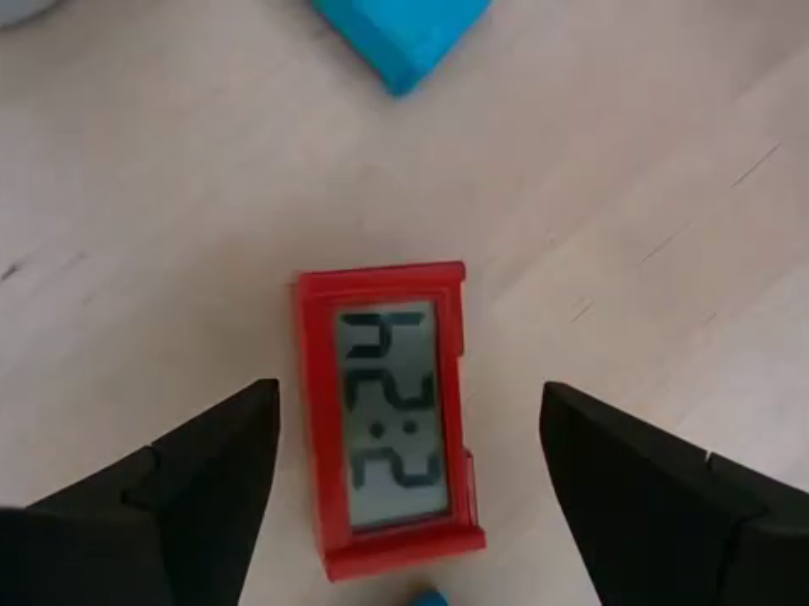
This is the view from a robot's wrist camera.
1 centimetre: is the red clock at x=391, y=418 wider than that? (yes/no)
yes
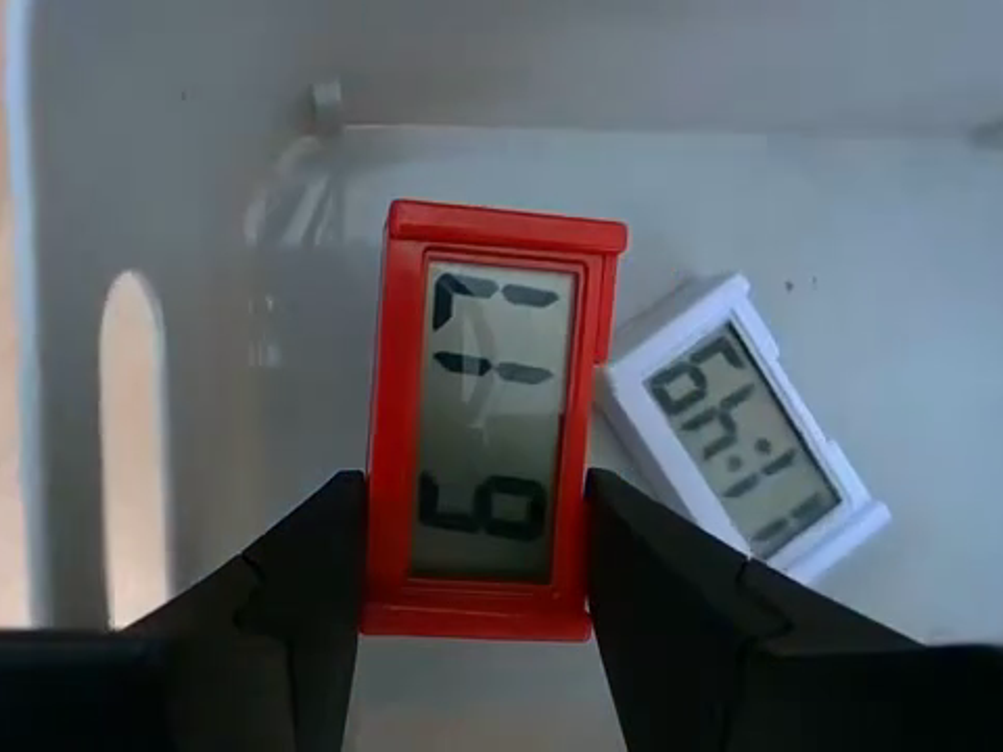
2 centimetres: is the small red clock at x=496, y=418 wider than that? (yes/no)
yes
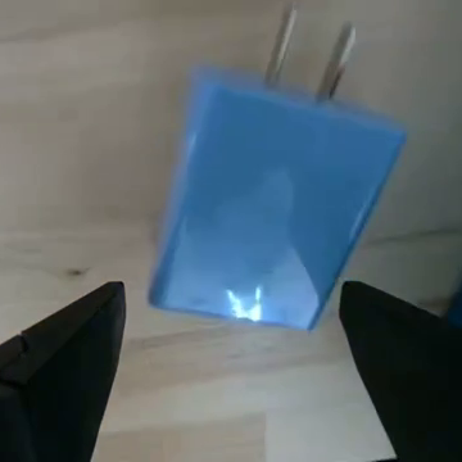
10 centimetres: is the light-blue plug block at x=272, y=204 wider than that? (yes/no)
no
